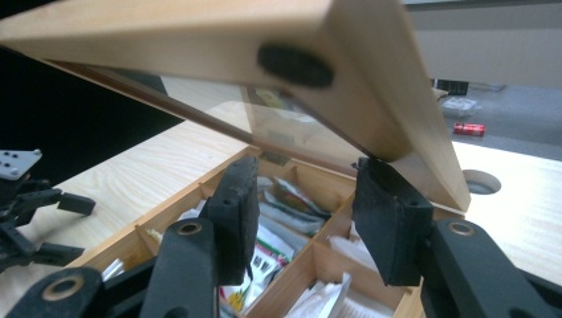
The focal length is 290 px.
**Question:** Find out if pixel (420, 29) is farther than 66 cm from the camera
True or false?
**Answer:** True.

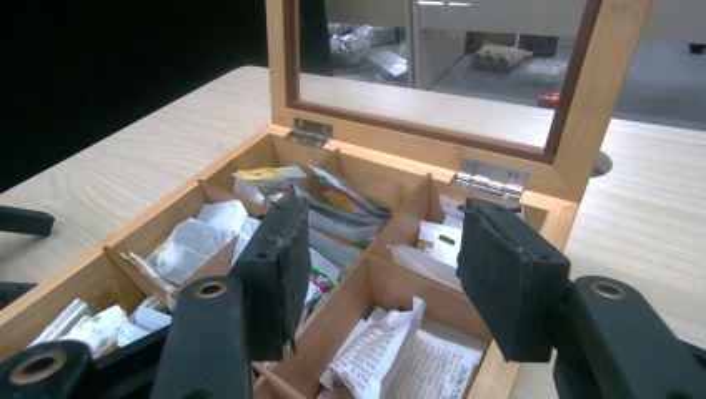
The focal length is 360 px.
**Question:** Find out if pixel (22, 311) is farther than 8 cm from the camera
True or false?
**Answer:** True.

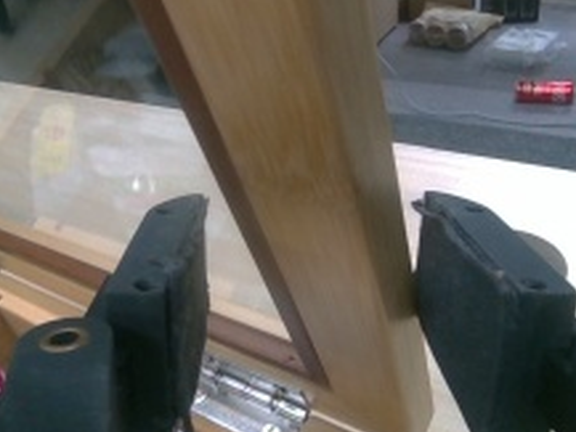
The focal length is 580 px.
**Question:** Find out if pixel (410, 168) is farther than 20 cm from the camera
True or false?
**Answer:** True.

